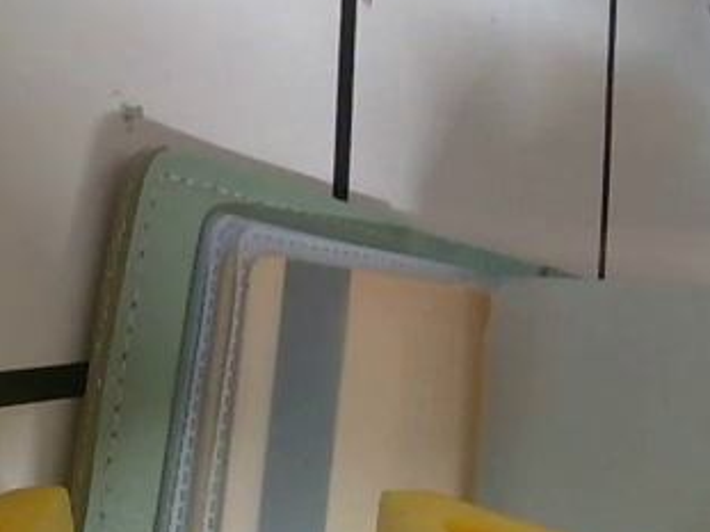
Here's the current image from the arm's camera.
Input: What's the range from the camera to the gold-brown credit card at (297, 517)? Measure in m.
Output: About 0.128 m
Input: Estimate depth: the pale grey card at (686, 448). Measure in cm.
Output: About 13.6 cm
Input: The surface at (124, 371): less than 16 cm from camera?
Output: Yes
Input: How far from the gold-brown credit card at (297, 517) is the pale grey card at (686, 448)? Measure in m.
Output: About 0.055 m
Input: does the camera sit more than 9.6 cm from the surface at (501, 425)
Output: Yes
